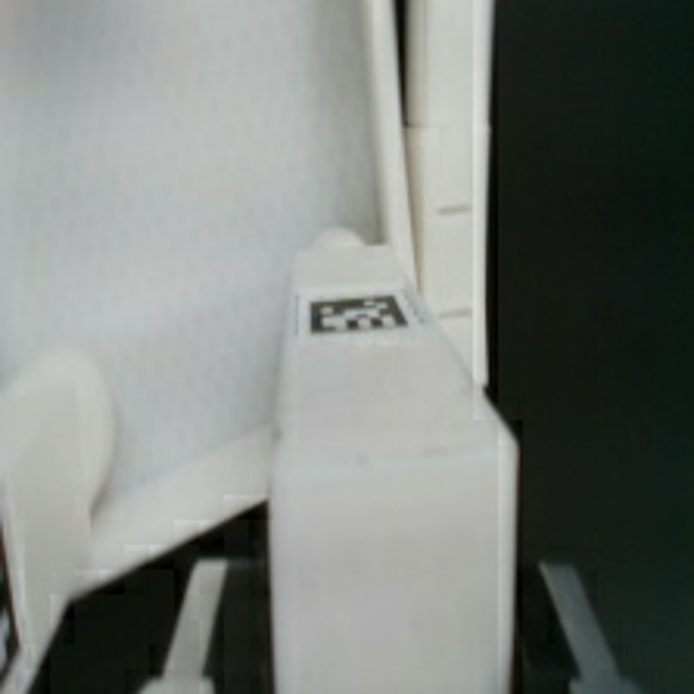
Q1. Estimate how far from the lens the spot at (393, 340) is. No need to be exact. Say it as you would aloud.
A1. Ninety-three millimetres.

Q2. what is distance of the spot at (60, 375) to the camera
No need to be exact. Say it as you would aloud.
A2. One hundred sixty-one millimetres.

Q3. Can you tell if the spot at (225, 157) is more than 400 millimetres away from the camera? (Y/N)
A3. N.

